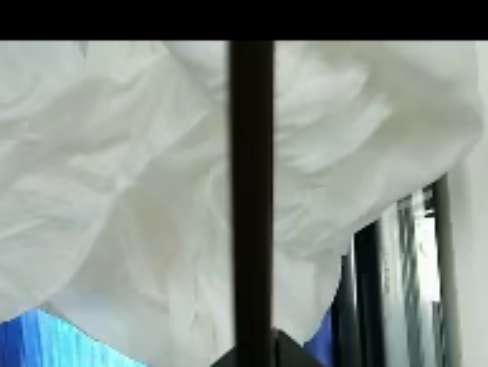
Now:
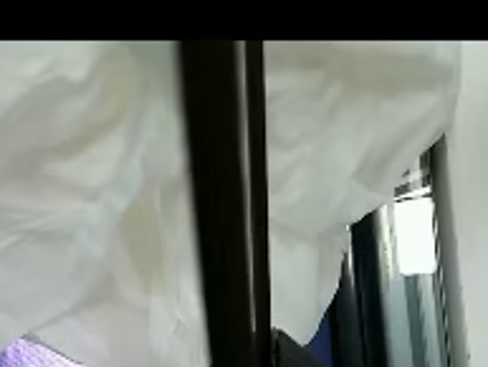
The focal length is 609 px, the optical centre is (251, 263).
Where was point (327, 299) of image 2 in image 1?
[327, 301]
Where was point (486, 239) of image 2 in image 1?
[483, 254]
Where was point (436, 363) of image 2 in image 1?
out of view
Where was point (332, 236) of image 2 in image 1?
[335, 243]
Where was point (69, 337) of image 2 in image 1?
[94, 324]
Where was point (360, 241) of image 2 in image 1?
[363, 251]
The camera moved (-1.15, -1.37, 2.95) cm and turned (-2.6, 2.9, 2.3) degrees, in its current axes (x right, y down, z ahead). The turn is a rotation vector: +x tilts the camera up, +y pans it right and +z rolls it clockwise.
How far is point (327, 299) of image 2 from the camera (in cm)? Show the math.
Same point in image 1: (327, 301)
Lens distortion: small
Without the rotation = (327, 301) rotated by (2.6, -2.9, -2.3) degrees = (297, 271)
Shift in x = 297 - 327 = -30 px
Pixels from centre = 297 - 251 = 46 px
Depth = (focal length * move right - pixels from centre * move ahead) / shift = (609 * (-1.15) - 46 * 2.95) / (-30) = (-700.35 - 135.7) / (-30) = -836.05 / (-30) = 27.9 cm
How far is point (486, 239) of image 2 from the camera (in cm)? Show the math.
Same point in image 1: (483, 254)
Lens distortion: small
Without the rotation = (483, 254) rotated by (2.6, -2.9, -2.3) degrees = (448, 218)
Shift in x = 448 - 486 = -38 px
Pixels from centre = 448 - 251 = 197 px
Depth = (focal length * move right - pixels from centre * move ahead) / shift = (609 * (-1.15) - 197 * 2.95) / (-38) = (-700.35 - 581.15) / (-38) = -1281.5 / (-38) = 33.7 cm
